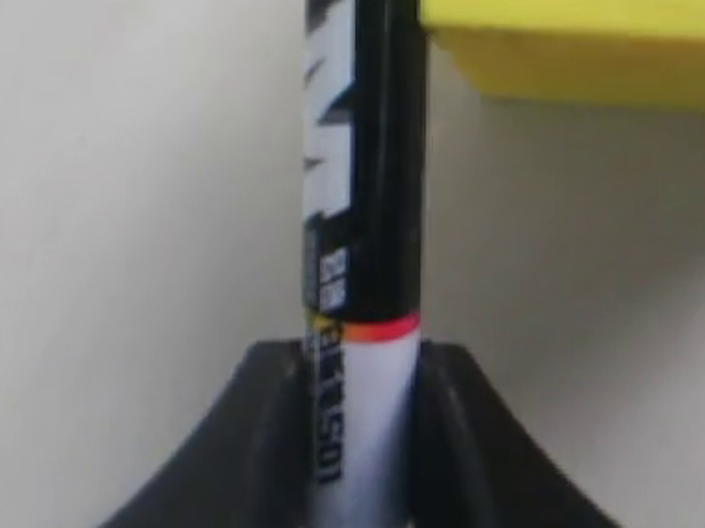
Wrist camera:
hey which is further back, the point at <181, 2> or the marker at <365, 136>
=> point at <181, 2>
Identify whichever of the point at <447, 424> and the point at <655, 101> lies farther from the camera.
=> point at <655, 101>
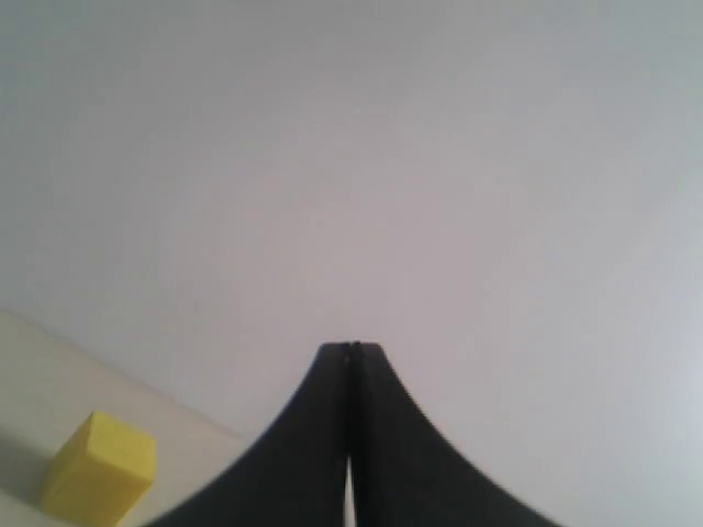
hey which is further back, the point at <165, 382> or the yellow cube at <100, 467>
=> point at <165, 382>
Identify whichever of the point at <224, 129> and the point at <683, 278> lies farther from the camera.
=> point at <683, 278>
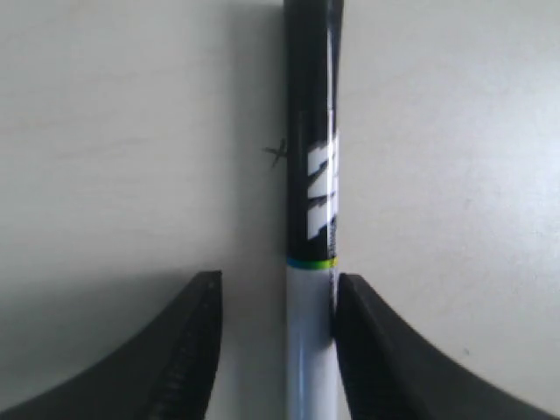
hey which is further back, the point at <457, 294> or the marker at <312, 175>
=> point at <457, 294>
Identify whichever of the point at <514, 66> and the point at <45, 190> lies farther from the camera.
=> point at <514, 66>
